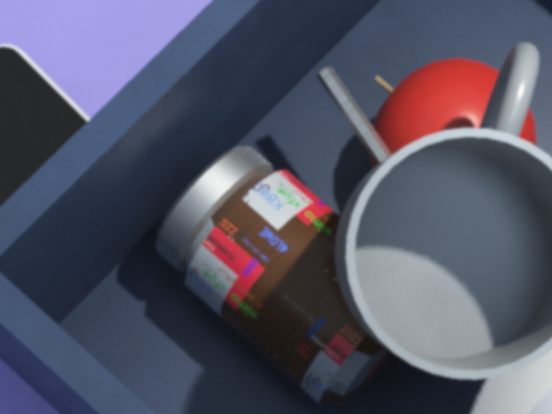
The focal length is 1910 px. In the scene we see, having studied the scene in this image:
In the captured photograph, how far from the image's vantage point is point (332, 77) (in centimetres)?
75.2

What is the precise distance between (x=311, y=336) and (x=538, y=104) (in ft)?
0.534

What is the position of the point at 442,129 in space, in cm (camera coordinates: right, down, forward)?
(6.5, -3.0, 74.4)

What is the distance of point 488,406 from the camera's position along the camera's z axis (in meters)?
0.777

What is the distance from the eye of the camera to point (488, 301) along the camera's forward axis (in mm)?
722

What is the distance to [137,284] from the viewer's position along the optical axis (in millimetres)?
796

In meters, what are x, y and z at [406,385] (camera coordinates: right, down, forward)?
(0.053, 0.073, 0.781)

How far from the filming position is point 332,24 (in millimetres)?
804

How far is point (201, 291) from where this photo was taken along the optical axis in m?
0.756

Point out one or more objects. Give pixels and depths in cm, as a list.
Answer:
- jar (272, 272): 73.5 cm
- mug (470, 243): 72.3 cm

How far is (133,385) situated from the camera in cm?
78.3

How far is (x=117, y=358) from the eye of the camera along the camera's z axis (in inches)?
30.95
